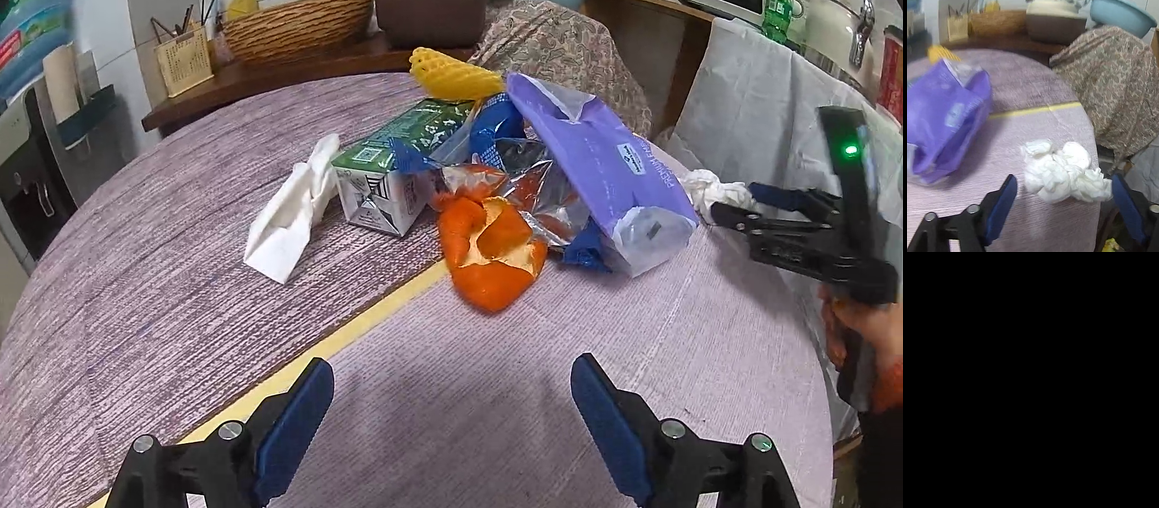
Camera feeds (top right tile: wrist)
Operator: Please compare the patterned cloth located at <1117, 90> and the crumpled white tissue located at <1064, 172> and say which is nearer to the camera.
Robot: The crumpled white tissue.
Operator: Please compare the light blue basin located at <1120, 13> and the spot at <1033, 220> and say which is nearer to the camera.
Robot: The spot at <1033, 220>.
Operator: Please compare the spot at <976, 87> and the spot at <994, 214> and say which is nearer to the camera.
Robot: The spot at <994, 214>.
